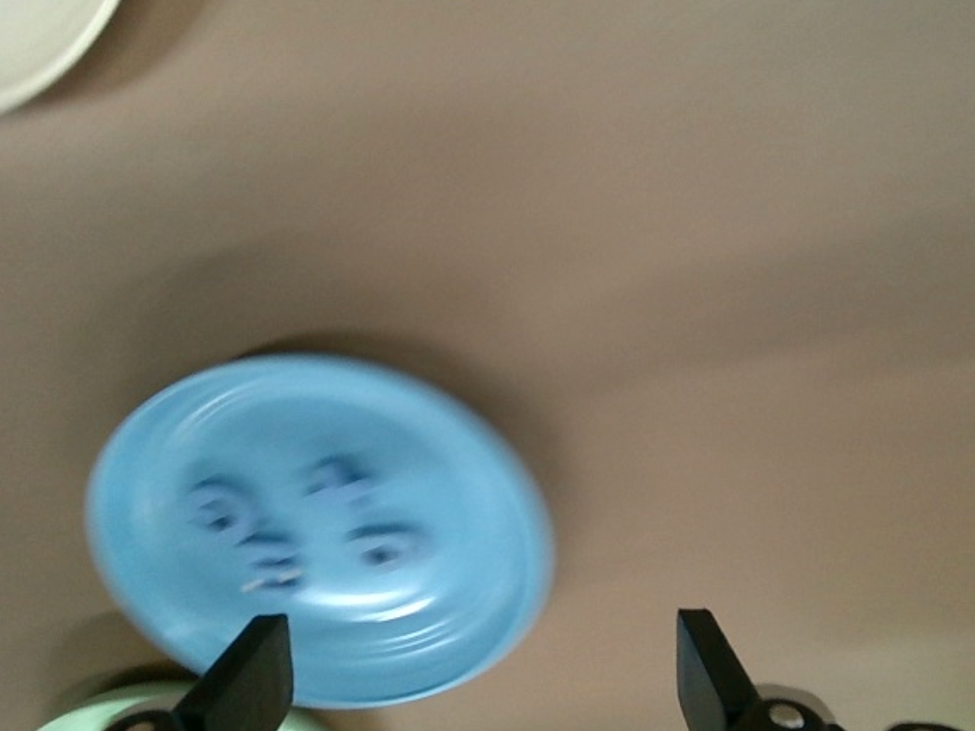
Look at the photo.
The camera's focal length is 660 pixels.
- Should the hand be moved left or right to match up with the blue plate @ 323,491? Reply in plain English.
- Aligning the TCP with the blue plate @ 323,491 requires a shift to the left.
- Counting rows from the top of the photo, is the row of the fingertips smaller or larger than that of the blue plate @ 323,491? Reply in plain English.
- The row number is larger for the fingertips.
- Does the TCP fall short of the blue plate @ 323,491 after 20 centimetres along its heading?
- No.
